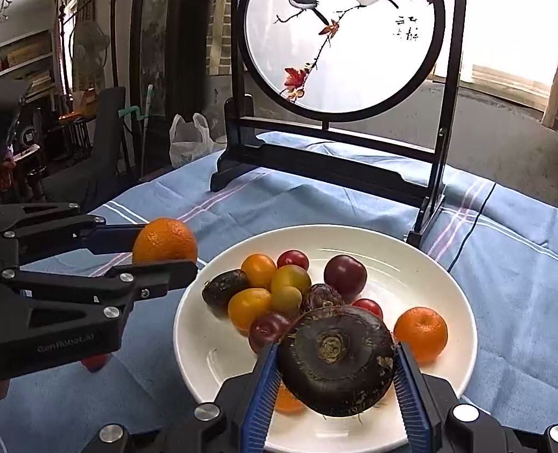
The point at 158,146 and the point at 291,354: which one is nearer to the camera?
[a] the point at 158,146 [b] the point at 291,354
Answer: b
Under 36 in from the camera, the point at 123,94?
[a] Yes [b] No
Answer: b
In terms of distance from the camera, by what margin does the point at 413,262 exceed the point at 362,337?
[a] 8.4 in [b] 12.2 in [c] 17.9 in
Answer: a
Nearer to camera: the point at 510,167, or the point at 399,378?
[a] the point at 399,378 [b] the point at 510,167
Answer: a
